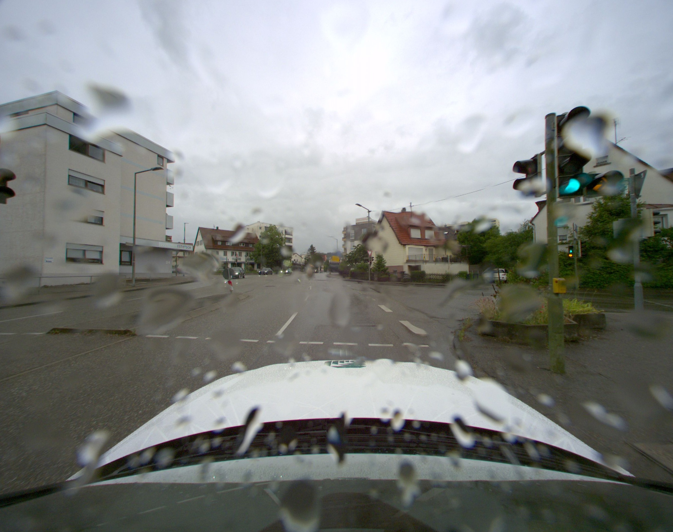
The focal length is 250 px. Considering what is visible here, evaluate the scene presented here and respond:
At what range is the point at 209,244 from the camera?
226 ft

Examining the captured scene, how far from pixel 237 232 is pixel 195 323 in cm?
7827

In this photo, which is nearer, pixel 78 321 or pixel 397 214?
pixel 78 321

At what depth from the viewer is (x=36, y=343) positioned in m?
4.89

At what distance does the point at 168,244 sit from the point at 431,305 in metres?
29.9

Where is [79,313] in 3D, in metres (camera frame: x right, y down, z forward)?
(-8.57, 1.60, 8.26)

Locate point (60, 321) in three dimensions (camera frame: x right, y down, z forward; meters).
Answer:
(-8.02, 1.60, 7.20)

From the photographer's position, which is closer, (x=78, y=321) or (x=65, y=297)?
(x=78, y=321)

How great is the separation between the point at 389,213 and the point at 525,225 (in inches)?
599

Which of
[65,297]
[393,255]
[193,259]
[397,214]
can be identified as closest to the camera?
[65,297]

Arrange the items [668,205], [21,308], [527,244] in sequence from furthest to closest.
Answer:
[527,244] → [668,205] → [21,308]

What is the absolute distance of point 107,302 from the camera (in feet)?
36.3

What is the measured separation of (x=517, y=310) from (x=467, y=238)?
35.3m

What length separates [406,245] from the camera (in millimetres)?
30544

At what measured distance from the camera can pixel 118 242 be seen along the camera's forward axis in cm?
2314

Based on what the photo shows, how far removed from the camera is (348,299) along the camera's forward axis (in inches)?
478

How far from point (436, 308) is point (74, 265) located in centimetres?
2701

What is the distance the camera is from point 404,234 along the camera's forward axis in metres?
31.8

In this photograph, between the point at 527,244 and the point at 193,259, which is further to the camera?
the point at 193,259

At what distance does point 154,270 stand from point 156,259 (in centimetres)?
126

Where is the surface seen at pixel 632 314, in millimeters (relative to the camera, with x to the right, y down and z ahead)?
(8254, 1406, 7142)

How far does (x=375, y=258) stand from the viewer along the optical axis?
119 ft

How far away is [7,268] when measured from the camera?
754 inches
